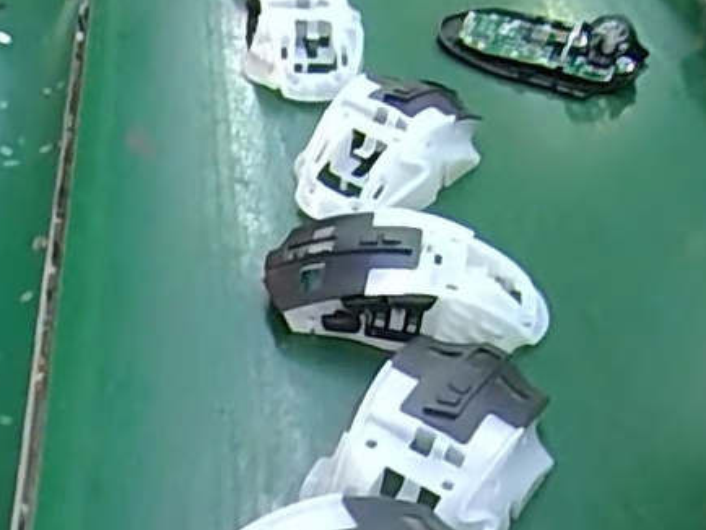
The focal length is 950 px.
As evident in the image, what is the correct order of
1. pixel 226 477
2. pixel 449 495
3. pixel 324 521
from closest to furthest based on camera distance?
pixel 324 521, pixel 449 495, pixel 226 477

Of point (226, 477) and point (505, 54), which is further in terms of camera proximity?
point (505, 54)

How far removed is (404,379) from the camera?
336mm

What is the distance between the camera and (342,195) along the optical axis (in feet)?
1.421

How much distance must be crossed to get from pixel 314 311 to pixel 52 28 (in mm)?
273

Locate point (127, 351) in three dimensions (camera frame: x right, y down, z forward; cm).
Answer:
(-9.2, 3.5, 38.2)

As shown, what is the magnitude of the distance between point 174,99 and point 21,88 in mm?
81

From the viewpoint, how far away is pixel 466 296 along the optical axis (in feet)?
1.220

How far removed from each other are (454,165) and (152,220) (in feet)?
0.483

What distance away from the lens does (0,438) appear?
0.339 meters

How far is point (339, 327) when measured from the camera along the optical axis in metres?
0.384

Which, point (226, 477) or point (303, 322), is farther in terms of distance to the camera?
point (303, 322)

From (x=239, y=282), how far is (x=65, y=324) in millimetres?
76

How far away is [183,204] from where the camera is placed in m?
0.446

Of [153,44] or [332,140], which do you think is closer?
[332,140]

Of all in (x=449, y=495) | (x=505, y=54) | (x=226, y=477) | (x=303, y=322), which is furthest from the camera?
(x=505, y=54)

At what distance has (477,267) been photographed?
394mm

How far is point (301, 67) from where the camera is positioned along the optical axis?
51.8 centimetres

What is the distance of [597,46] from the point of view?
547mm

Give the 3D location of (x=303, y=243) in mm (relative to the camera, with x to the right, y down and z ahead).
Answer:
(-21, -9, 399)

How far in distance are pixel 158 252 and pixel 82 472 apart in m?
0.123

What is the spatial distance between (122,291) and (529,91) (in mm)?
267

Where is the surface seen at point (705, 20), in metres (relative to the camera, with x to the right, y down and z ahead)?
(0.235, -0.163, 0.650)
